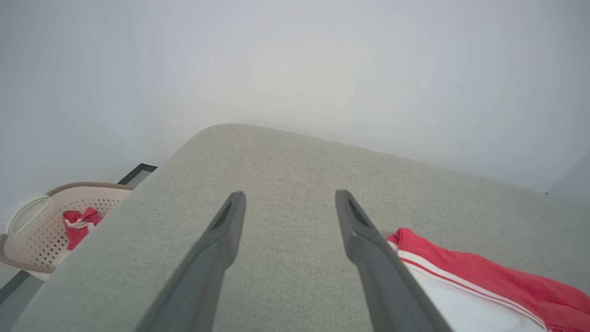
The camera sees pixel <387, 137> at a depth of 637 mm.
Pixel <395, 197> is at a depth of 349 mm.
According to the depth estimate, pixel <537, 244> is 298 mm from the camera.
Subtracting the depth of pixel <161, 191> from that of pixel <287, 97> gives 277 mm.
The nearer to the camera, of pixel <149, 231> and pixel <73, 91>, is pixel <149, 231>.
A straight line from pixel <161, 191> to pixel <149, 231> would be 72 mm long.
